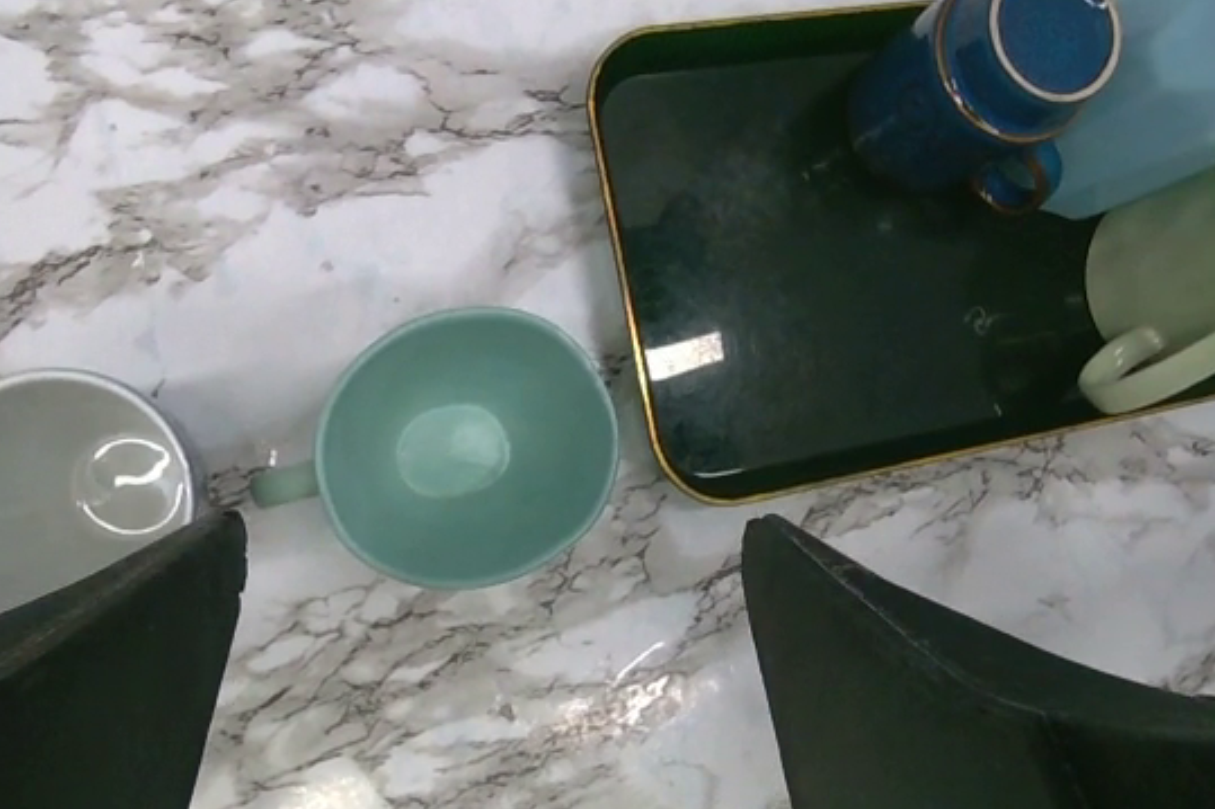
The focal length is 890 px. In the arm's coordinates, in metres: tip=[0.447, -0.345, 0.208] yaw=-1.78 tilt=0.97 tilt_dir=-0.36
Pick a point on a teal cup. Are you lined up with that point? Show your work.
Teal cup: pixel (465, 451)
Where the gripper would land if lowered straight down: (412, 517)
Offset right in the picture ≈ 0.022 m
Offset up in the picture ≈ 0.023 m
Picture right, in the arm's axes = (cos(yaw), sin(yaw)) = (cos(-1.78), sin(-1.78)) = (-0.208, -0.978)
Picture up, in the arm's axes = (-sin(yaw), cos(yaw)) = (0.978, -0.208)
Move = offset right * picture right + offset up * picture up = 0.022 * (-0.208, -0.978) + 0.023 * (0.978, -0.208) = (0.018, -0.026) m
New position = tip + move = (0.447, -0.345) + (0.018, -0.026) = (0.465, -0.371) m
Length of the move = sqrt(0.018^2 + (-0.026)^2) = 0.032 m
Lined up (within 0.02 m)? 0.032 >= 0.02, so no
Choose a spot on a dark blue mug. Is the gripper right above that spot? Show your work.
Dark blue mug: pixel (965, 100)
Where the gripper would land if lowered straight down: (412, 517)
Offset right in the picture ≈ 0.184 m
Offset up in the picture ≈ 0.142 m
Picture right, in the arm's axes = (cos(yaw), sin(yaw)) = (cos(-1.78), sin(-1.78)) = (-0.208, -0.978)
Picture up, in the arm's axes = (-sin(yaw), cos(yaw)) = (0.978, -0.208)
Move = offset right * picture right + offset up * picture up = 0.184 * (-0.208, -0.978) + 0.142 * (0.978, -0.208) = (0.101, -0.209) m
New position = tip + move = (0.447, -0.345) + (0.101, -0.209) = (0.548, -0.554) m
Length of the move = sqrt(0.101^2 + (-0.209)^2) = 0.232 m
Lined up (within 0.02 m)? 0.232 >= 0.02, so no
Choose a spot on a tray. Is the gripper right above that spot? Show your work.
Tray: pixel (835, 325)
Where the gripper would land if lowered straight down: (412, 517)
Offset right in the picture ≈ 0.174 m
Offset up in the picture ≈ 0.077 m
Picture right, in the arm's axes = (cos(yaw), sin(yaw)) = (cos(-1.78), sin(-1.78)) = (-0.208, -0.978)
Picture up, in the arm's axes = (-sin(yaw), cos(yaw)) = (0.978, -0.208)
Move = offset right * picture right + offset up * picture up = 0.174 * (-0.208, -0.978) + 0.077 * (0.978, -0.208) = (0.039, -0.186) m
New position = tip + move = (0.447, -0.345) + (0.039, -0.186) = (0.486, -0.531) m
Length of the move = sqrt(0.039^2 + (-0.186)^2) = 0.190 m
Lined up (within 0.02 m)? 0.190 >= 0.02, so no
